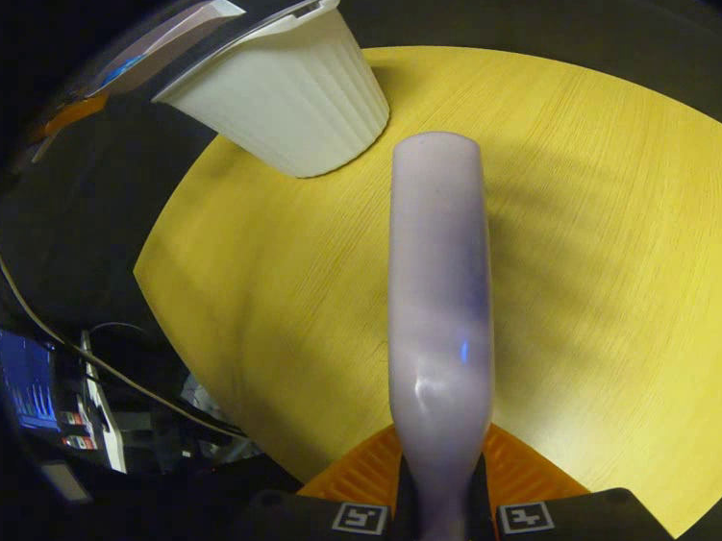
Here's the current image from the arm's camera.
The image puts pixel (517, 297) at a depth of 15.3 cm.
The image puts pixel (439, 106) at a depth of 21.2 cm.
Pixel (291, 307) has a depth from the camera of 21.9 cm.
